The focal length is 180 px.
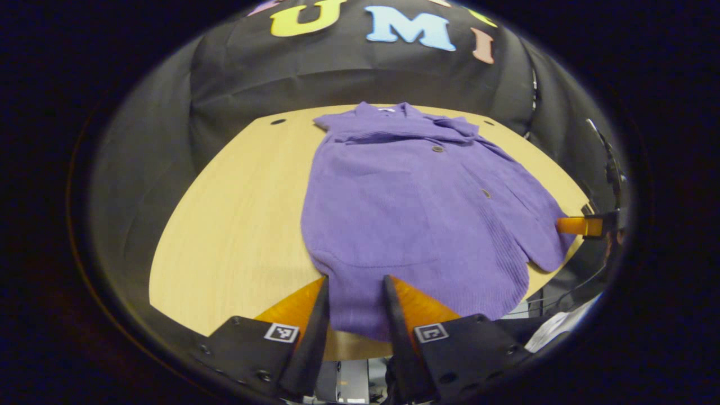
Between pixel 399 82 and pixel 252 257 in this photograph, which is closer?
pixel 252 257

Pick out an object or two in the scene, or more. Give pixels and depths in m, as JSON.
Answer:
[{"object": "light wood-grain bench", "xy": [225, 225], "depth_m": 0.212}, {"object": "cardigan", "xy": [410, 208], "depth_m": 0.215}, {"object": "black cloth wall", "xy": [281, 79], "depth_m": 0.542}]

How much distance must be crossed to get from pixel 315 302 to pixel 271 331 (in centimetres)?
4.4

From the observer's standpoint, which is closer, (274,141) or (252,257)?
(252,257)

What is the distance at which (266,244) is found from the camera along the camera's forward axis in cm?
19.2

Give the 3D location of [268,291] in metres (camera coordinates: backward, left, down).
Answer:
(-0.150, 0.094, 0.100)

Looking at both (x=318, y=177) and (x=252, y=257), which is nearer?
(x=252, y=257)

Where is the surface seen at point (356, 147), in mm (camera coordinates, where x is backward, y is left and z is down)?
(-326, 5, -127)

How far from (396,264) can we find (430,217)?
0.257 feet

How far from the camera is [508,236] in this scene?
6.77 inches

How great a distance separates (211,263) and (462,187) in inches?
14.93

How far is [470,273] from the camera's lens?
0.15m

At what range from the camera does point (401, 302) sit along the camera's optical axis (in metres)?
0.10

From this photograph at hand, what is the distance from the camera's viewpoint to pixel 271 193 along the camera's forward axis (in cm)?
25.8

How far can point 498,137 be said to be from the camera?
46.9cm

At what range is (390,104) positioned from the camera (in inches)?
26.51

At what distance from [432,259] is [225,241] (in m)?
0.26

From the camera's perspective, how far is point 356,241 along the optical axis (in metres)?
0.19
